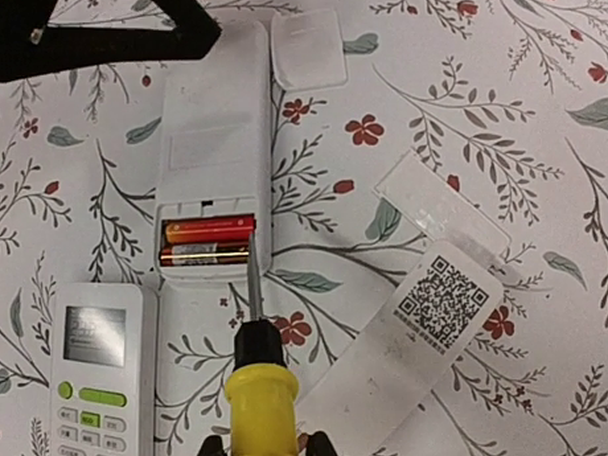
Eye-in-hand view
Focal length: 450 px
Is the point at 518,389 less than 30cm out from the lens?
Answer: Yep.
Tell me the distance between the camera and the point at 461,148.
Answer: Around 19.6cm.
For the log: distance between the point at 160,148 and the point at 461,148?
Answer: Around 14.1cm.
distance camera the point at 124,230
Answer: Around 21.9cm.
What is the distance between the camera and the point at 468,181?
Answer: Around 19.2cm.
What depth does the camera see the point at 360,192 at?
Answer: Around 20.0cm.
